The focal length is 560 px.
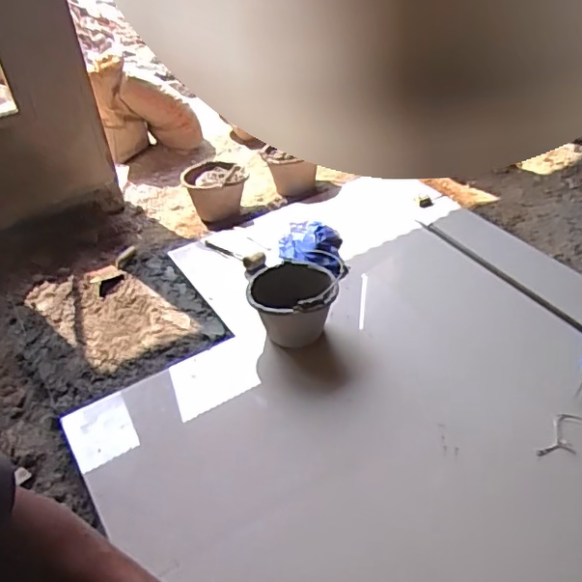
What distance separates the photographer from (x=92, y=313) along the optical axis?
6.613 ft

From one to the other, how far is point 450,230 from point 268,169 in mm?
939

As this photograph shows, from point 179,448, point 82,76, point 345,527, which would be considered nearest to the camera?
point 345,527

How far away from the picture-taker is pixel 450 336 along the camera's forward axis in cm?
184.0

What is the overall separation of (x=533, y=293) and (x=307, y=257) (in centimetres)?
80.9

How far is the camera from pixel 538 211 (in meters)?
2.482

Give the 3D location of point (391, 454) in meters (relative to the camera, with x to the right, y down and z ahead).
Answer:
(0.276, 0.449, 1.525)

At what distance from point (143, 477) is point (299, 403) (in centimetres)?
48.7

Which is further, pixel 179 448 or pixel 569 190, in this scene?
pixel 569 190

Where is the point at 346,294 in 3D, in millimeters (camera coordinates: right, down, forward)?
(209, 15, 2077)

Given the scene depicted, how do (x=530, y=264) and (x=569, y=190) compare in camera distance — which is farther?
(x=569, y=190)

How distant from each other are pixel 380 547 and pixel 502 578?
283mm

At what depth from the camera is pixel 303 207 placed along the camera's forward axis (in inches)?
97.54

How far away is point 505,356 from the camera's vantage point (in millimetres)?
1763

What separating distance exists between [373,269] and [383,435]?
74.3 centimetres

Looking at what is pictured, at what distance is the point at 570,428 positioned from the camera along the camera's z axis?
60.84 inches

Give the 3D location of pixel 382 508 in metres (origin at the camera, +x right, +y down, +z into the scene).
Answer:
(0.236, 0.560, 1.427)

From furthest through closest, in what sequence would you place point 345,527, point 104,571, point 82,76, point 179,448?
point 82,76 → point 179,448 → point 345,527 → point 104,571

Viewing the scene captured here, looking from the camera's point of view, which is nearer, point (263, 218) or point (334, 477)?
point (334, 477)

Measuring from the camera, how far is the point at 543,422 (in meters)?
1.564

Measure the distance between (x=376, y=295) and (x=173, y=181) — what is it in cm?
132.9

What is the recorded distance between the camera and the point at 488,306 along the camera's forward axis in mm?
1928

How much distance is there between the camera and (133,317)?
2015 millimetres
